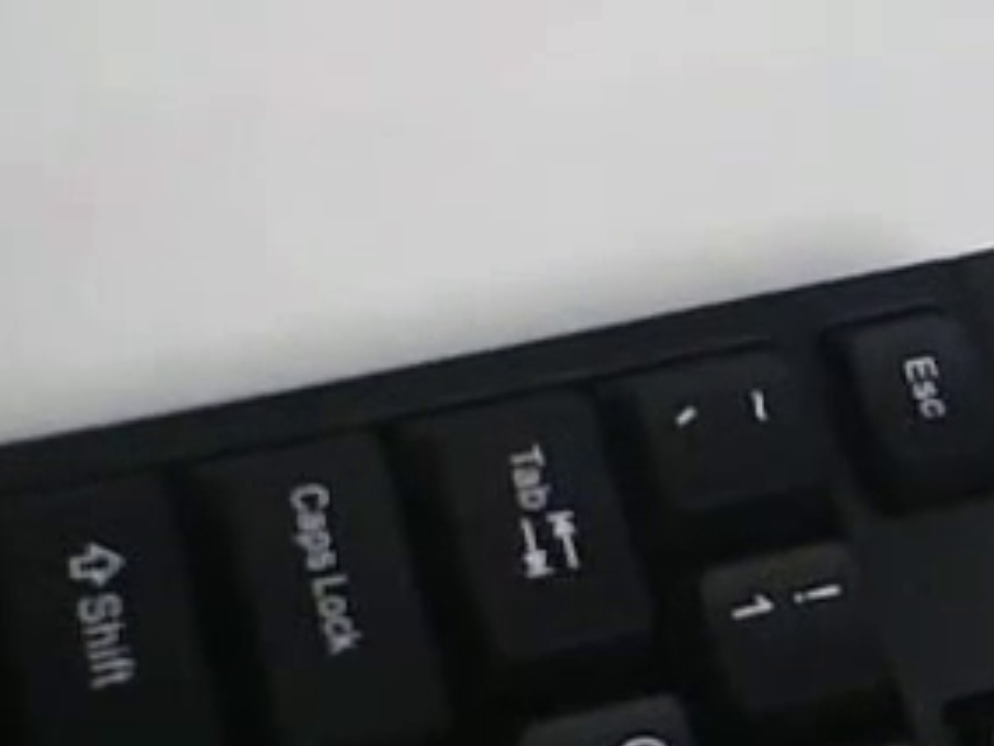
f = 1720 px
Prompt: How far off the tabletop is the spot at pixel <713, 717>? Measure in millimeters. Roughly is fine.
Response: 19mm.

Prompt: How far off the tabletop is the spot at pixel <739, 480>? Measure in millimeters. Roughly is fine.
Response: 20mm.

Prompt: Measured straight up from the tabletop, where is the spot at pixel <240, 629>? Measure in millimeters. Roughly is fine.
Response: 18mm.

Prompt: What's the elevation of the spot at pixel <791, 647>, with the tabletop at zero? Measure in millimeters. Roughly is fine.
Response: 20mm.

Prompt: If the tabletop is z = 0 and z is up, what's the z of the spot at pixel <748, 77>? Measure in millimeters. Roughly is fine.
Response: 0mm.

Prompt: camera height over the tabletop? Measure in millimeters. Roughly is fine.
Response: 154mm.

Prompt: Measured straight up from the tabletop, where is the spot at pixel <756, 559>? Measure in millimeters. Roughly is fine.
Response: 20mm.

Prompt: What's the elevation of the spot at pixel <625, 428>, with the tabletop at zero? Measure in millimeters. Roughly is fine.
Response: 19mm.

